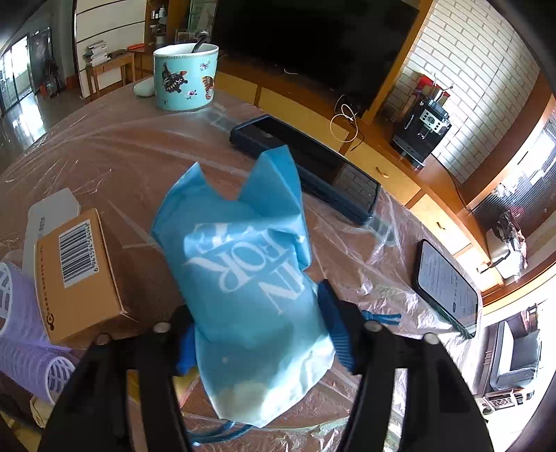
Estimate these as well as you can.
Depth estimate for the phone near [447, 289], please. Answer in cm. Tell me briefly.
=> Looks like 16.9 centimeters.
Estimate the camera's range to the coffee machine near [422, 130]. Answer in cm. Tell me briefly.
=> It's roughly 76.7 centimeters from the lens.
Pick the nearer of the blue bag near [243, 271] and the patterned mug near [186, 78]. Tell me briefly.
=> That would be the blue bag.
In the actual world, point [320, 413] is how far from the phone near [447, 289]? Answer in cm. Tell me briefly.
=> Approximately 18.6 centimeters.
